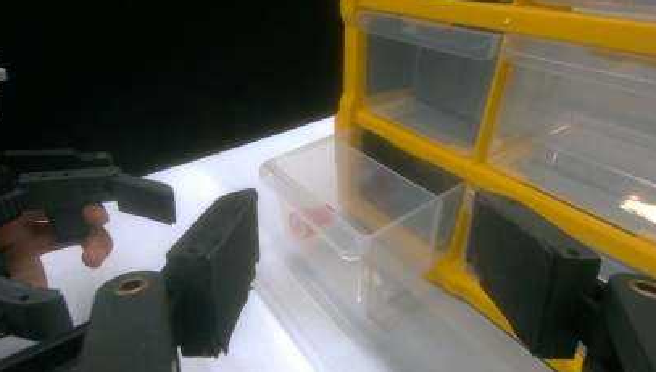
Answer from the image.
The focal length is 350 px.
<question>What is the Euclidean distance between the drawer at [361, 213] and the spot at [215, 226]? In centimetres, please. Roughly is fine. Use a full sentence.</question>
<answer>A string stretched from the drawer at [361, 213] to the spot at [215, 226] would measure 26 cm.</answer>
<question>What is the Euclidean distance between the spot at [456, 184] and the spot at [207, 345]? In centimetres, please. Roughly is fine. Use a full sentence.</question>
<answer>A string stretched from the spot at [456, 184] to the spot at [207, 345] would measure 22 cm.</answer>
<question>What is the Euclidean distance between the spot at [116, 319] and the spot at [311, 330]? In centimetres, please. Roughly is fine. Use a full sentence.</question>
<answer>A string stretched from the spot at [116, 319] to the spot at [311, 330] would measure 24 cm.</answer>
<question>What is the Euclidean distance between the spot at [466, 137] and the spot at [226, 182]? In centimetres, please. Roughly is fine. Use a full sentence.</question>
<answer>A string stretched from the spot at [466, 137] to the spot at [226, 182] would measure 30 cm.</answer>
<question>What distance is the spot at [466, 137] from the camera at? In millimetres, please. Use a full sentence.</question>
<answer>The spot at [466, 137] has a depth from the camera of 240 mm.</answer>
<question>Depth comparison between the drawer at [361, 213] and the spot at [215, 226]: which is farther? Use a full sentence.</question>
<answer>Measured from the camera, the farther of the drawer at [361, 213] and the spot at [215, 226] is the drawer at [361, 213].</answer>
